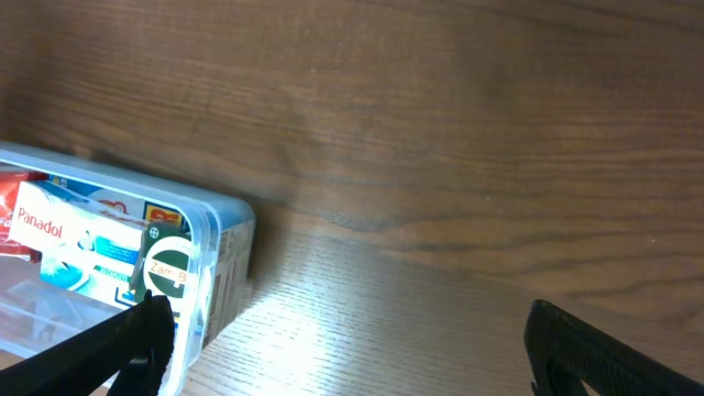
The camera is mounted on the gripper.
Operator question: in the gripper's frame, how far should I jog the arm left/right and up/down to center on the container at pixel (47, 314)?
left 274 millimeters, down 159 millimeters

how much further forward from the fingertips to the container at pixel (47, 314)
173 millimeters

